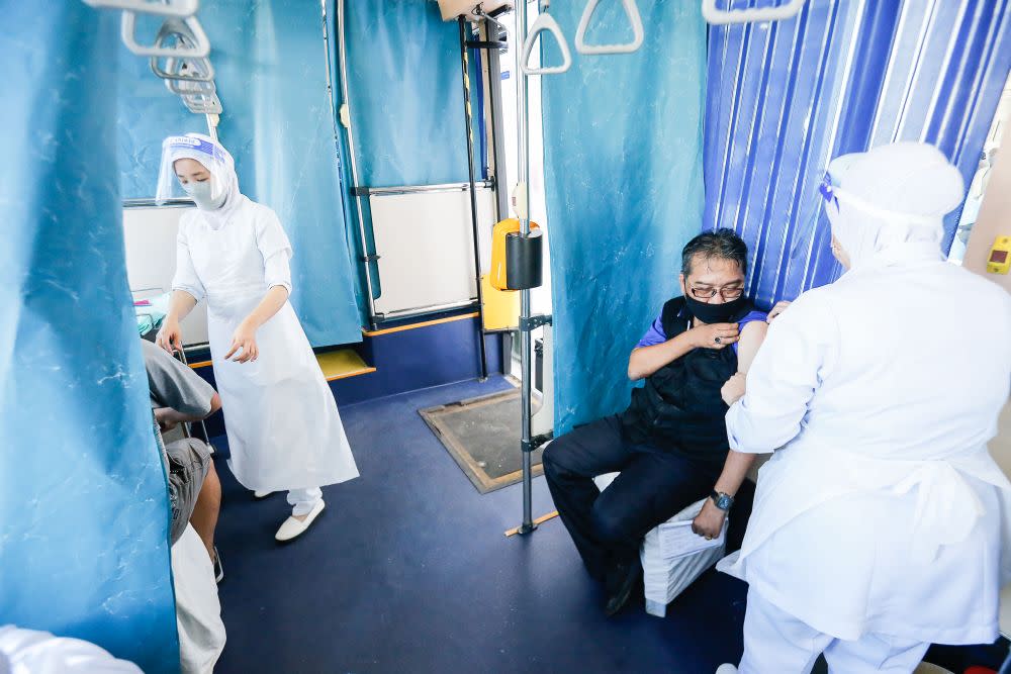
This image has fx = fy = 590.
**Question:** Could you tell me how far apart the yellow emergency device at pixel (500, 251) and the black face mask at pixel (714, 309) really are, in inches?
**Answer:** ~26.2 inches

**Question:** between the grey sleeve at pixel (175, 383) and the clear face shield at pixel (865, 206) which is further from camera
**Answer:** The grey sleeve

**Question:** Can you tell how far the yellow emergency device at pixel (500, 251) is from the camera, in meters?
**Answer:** ~1.863 meters

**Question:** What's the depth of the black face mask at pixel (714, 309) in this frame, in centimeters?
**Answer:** ~161.2 centimeters

